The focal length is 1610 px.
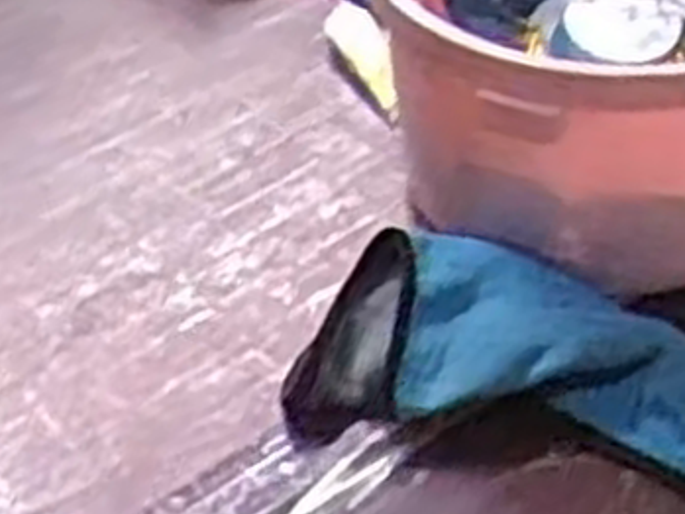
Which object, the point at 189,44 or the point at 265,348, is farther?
the point at 189,44

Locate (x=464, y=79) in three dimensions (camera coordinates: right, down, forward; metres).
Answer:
(0.047, -0.069, 0.621)

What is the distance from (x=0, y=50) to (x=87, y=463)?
0.312 meters

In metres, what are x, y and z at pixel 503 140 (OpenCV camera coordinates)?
(0.063, -0.046, 0.627)

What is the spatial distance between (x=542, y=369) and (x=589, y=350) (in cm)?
2.1

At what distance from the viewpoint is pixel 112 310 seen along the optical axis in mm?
717

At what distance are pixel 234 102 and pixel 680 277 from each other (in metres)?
0.253

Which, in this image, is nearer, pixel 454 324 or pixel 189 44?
pixel 454 324

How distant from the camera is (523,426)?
636 millimetres

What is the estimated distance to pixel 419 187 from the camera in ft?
2.394

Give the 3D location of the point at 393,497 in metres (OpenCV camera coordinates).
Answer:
(0.020, 0.093, 0.626)

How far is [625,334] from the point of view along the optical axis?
0.643 metres

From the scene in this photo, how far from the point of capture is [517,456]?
2.078ft

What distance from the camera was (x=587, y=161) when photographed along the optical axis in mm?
625

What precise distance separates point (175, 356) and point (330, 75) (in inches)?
8.00

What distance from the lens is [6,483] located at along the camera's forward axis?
653 mm

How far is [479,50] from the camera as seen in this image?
2.002ft

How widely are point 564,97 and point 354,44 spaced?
262 mm

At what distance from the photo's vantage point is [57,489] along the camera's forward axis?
0.649 meters

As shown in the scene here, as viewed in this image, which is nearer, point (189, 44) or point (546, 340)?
point (546, 340)

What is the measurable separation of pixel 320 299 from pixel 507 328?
3.67 inches
